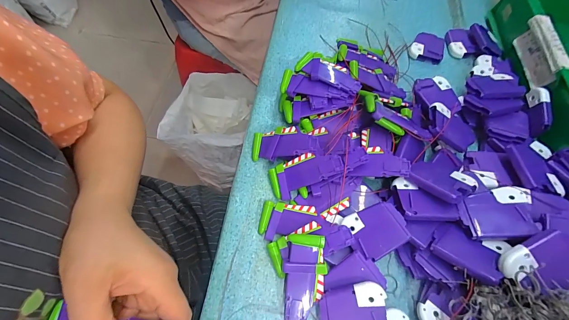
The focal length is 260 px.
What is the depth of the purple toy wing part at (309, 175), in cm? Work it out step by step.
Endpoints: (272, 189), (340, 156)
Physical size ≈ 8.9 cm
Size in the image = sqrt((340 - 272)^2 + (189 - 156)^2) = 76 px
Distance from the camera = focal length * physical size / size in the image = 260 * 8.9 / 76 = 30.4 cm
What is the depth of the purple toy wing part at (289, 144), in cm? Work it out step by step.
Endpoints: (251, 148), (327, 136)
Physical size ≈ 9.6 cm
Size in the image = sqrt((327 - 251)^2 + (148 - 136)^2) = 77 px
Distance from the camera = focal length * physical size / size in the image = 260 * 9.6 / 77 = 32.4 cm
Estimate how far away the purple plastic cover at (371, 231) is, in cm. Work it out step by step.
Endpoints: (353, 245), (402, 216)
Physical size ≈ 6.0 cm
Size in the image = sqrt((402 - 353)^2 + (245 - 216)^2) = 57 px
Distance from the camera = focal length * physical size / size in the image = 260 * 6.0 / 57 = 27.4 cm
